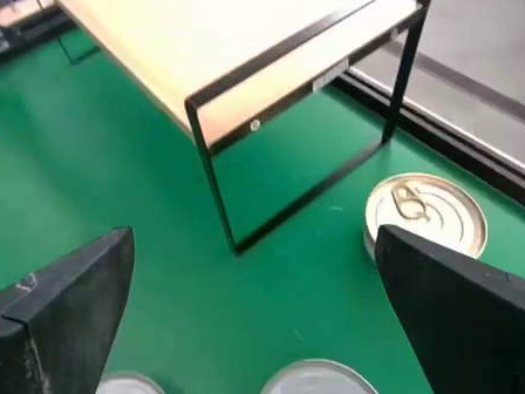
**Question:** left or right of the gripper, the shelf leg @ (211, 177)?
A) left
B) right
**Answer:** A)

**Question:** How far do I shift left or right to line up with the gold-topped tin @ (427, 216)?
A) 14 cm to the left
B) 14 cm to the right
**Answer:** B)

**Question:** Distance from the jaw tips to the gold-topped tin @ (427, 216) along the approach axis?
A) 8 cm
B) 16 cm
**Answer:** B)

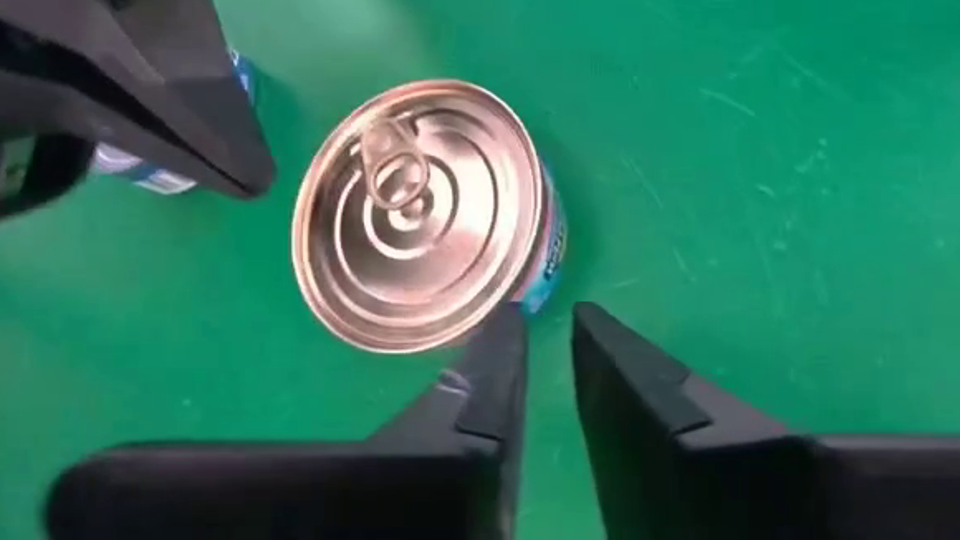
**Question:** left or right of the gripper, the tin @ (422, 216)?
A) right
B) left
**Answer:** B)

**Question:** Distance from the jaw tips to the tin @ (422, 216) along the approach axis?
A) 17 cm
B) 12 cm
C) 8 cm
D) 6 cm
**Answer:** D)

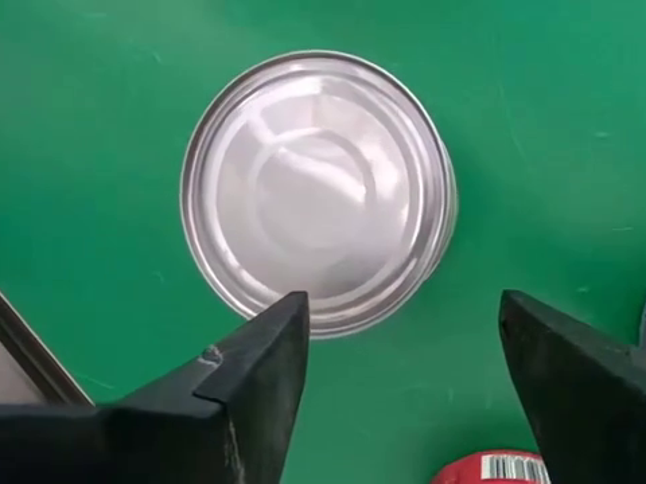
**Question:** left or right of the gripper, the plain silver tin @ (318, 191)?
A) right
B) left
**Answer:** B)

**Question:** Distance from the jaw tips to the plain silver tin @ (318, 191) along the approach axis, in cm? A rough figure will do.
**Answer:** 3 cm

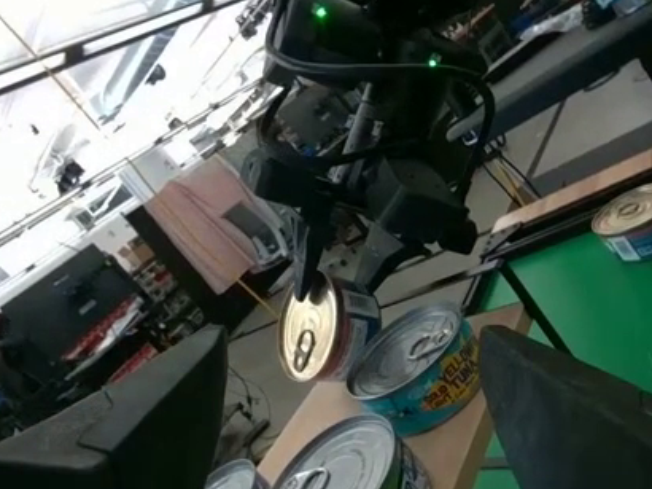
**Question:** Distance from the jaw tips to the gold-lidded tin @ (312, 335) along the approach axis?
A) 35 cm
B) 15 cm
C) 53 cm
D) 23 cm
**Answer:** D)

